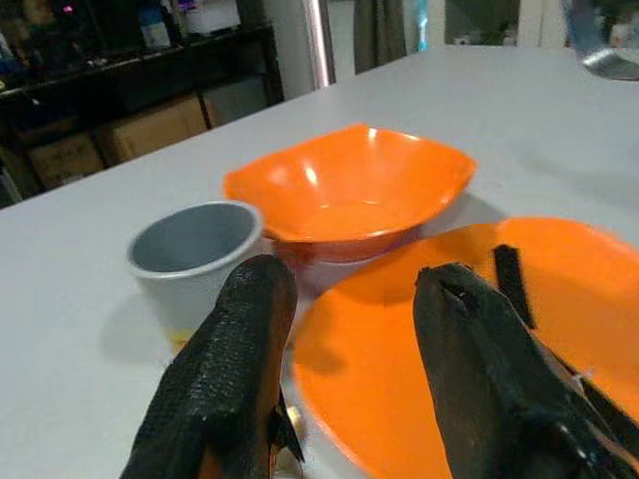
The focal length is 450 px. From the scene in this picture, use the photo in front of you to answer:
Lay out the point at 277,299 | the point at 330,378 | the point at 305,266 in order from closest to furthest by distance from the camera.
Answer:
the point at 277,299, the point at 330,378, the point at 305,266

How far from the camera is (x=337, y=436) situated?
21.0cm

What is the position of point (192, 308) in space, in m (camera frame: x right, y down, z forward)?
(-0.067, 0.037, 0.236)

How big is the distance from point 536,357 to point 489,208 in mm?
337

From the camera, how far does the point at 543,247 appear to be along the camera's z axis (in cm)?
30.7

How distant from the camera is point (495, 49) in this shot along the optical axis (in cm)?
87.4

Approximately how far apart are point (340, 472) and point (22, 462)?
17.6cm

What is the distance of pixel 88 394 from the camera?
0.28m

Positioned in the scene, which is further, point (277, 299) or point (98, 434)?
point (98, 434)

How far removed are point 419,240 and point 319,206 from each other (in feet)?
0.35

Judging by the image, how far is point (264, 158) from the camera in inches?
15.71

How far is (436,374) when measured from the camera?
8.9cm

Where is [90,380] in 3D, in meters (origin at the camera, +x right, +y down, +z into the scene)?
(-0.147, 0.091, 0.284)

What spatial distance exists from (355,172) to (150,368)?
23.9cm

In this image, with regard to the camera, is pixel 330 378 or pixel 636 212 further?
pixel 636 212

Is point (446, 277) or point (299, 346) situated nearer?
point (446, 277)

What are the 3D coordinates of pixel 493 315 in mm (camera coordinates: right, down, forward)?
(28, 12, 73)

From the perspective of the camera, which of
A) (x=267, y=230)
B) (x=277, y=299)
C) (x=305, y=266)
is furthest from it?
(x=305, y=266)

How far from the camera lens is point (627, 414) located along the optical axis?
201 millimetres

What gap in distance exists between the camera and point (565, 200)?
1.228 ft

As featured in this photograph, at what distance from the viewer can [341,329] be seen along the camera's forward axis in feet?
0.89

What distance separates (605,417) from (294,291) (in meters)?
0.18

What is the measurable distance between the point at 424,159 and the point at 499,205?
0.07 metres
